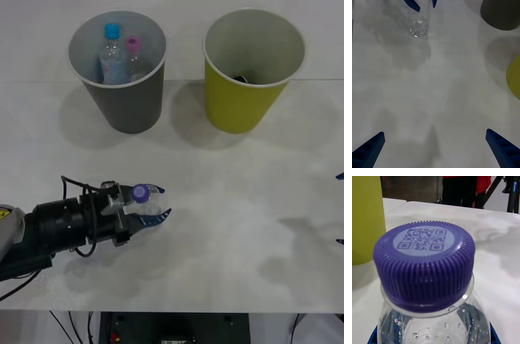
Operator: distance from camera to the bottle at pixel (420, 21)? In mm, please.
Robot: 415
Operator: Okay, how far behind the spot at pixel (362, 158) does the spot at pixel (486, 14) sit? In mm, please.
Robot: 409
Operator: Guess how far the spot at pixel (423, 111) is from the lens. In mm, please.
Robot: 330
Operator: What's the distance from my viewpoint to the spot at pixel (461, 149)? In mm, please.
Robot: 301
Operator: Range to the spot at pixel (507, 163)? In mm, please.
Robot: 96
Operator: If I'm looking through this camera, how far away is the spot at pixel (486, 123)? In mm, please.
Robot: 339
Operator: Give me the depth of the spot at pixel (464, 60). In mm, please.
Robot: 422
